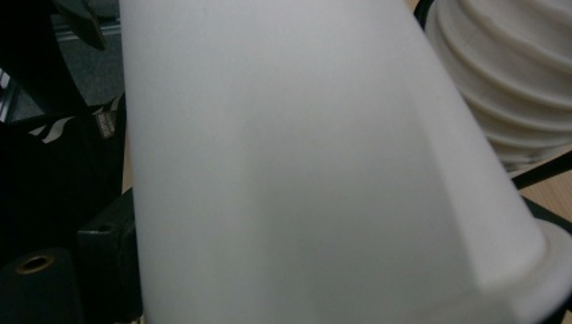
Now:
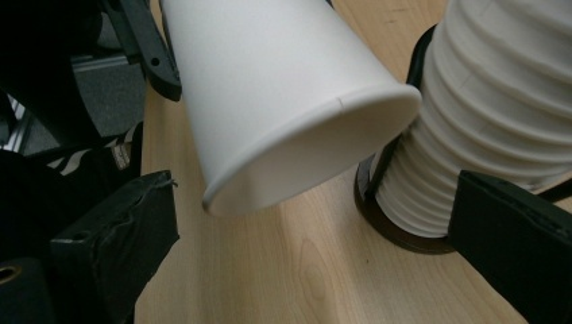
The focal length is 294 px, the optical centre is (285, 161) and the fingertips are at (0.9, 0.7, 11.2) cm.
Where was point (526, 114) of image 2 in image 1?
[534, 73]
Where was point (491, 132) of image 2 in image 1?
[494, 97]
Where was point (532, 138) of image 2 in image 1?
[537, 102]
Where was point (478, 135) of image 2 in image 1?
[479, 100]
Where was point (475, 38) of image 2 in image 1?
out of view
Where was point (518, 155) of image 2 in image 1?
[520, 123]
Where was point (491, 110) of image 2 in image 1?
[496, 70]
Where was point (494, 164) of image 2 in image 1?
[494, 132]
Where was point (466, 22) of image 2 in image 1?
out of view
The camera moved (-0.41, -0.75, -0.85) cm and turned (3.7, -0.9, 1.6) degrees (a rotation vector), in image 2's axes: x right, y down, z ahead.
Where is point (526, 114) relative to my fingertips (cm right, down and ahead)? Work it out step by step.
In image 1: (534, 73)
Lens distortion: small
Without the rotation = (534, 73) rotated by (-3.7, 0.9, -1.6) degrees = (535, 85)
Shift in y = 85 − 114 = -29 px
Pixels from centre = 85 − 161 = -76 px
Depth = (focal length × move down − pixels from centre × move ahead) ÷ shift = (294 × (-0.75) − (-76) × (-0.85)) ÷ (-29) = (-220.5 − 64.6) ÷ (-29) = -285.1 ÷ (-29) = 9.8 cm
Right of the camera = (x − centre x) × depth ÷ focal length = (526 − 285) × 9.8 ÷ 294 = 8.0 cm
Down from the camera = (y − centre y) × depth ÷ focal length = (114 − 161) × 9.8 ÷ 294 = -1.6 cm
Offset = (right, down, depth) − fingertips = (8.0, -1.6, 9.8) − (0.9, 0.7, 11.2) = (7.1, -2.3, -1.4) cm
Is that point where the fingertips would close? no
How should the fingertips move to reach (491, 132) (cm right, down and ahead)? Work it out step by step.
In image 1: (494, 97)
Lens distortion: small
Without the rotation = (494, 97) rotated by (-3.7, 0.9, -1.6) degrees = (497, 110)
Shift in y = 110 − 132 = -22 px
Pixels from centre = 110 − 161 = -51 px
Depth = (focal length × move down − pixels from centre × move ahead) ÷ shift = (294 × (-0.75) − (-51) × (-0.85)) ÷ (-22) = (-220.5 − 43.35) ÷ (-22) = -263.85 ÷ (-22) = 12.0 cm
Right of the camera = (x − centre x) × depth ÷ focal length = (491 − 285) × 12.0 ÷ 294 = 8.4 cm
Down from the camera = (y − centre y) × depth ÷ focal length = (132 − 161) × 12.0 ÷ 294 = -1.2 cm
Offset = (right, down, depth) − fingertips = (8.4, -1.2, 12.0) − (0.9, 0.7, 11.2) = (7.5, -1.9, 0.8) cm
Is that point where the fingertips would close? no
